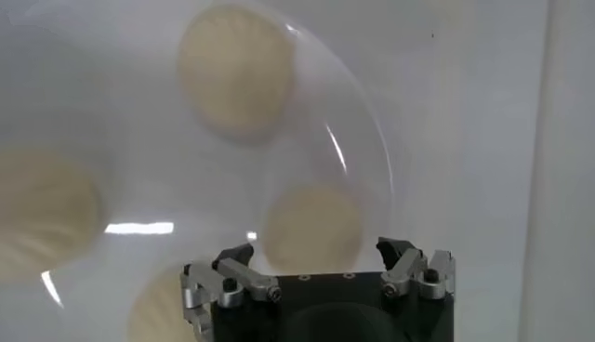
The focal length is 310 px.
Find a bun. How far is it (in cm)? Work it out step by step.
Position in the image: (312, 226)
Endpoints: (264, 228), (362, 228)
Size in the image = 362 − 264 = 98 px
Physical size ≈ 8.9 cm
Distance from the camera = focal length × physical size ÷ size in the image = 310 × 8.9 ÷ 98 = 28.2 cm
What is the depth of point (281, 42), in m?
0.245
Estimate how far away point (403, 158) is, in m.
0.294
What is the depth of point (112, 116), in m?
0.213
